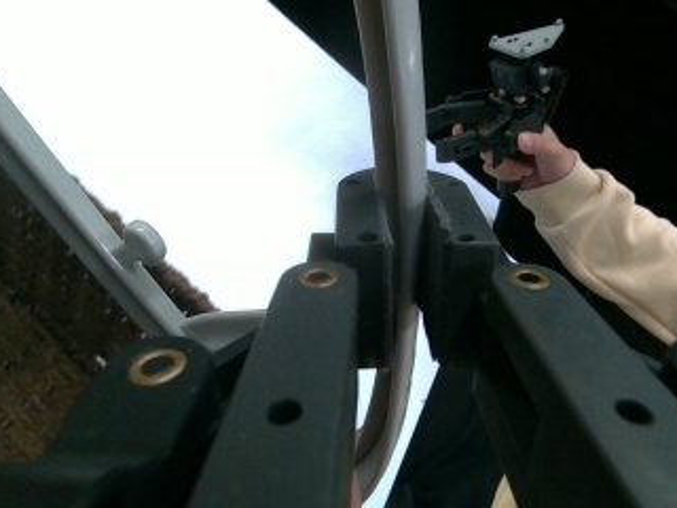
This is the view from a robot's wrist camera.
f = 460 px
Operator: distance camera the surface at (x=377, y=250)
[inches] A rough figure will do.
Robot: 3 in
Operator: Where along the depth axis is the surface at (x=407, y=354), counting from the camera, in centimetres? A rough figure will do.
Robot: 11 cm
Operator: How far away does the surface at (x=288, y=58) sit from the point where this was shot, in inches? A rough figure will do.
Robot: 25 in
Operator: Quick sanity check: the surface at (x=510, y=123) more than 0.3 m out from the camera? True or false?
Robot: True
